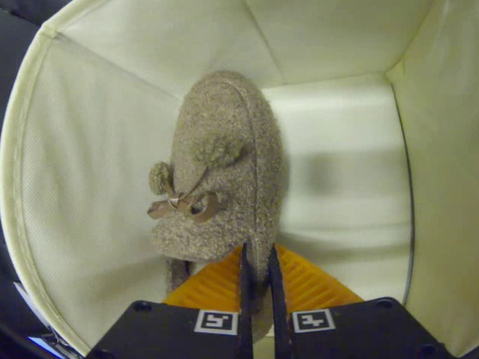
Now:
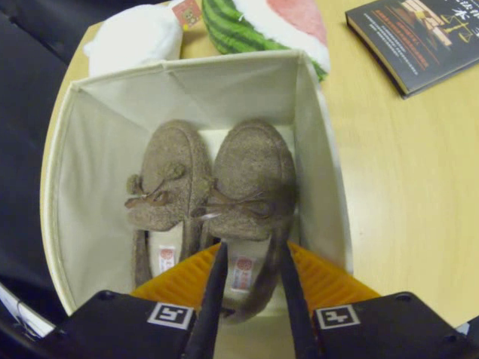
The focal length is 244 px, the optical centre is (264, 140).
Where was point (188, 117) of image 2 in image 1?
[244, 64]
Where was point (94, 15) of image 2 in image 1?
out of view
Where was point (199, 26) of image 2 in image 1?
out of view
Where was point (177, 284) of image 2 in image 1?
on the gripper
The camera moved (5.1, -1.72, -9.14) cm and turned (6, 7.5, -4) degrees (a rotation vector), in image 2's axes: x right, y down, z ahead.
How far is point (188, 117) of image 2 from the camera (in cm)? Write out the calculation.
Same point in image 1: (244, 64)
Lens distortion: too large to triangulate
Estimated depth ≈ 24.8 cm
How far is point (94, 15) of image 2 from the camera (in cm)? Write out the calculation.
Same point in image 1: out of view, so can't triangulate
Estimated depth ≈ 44.9 cm
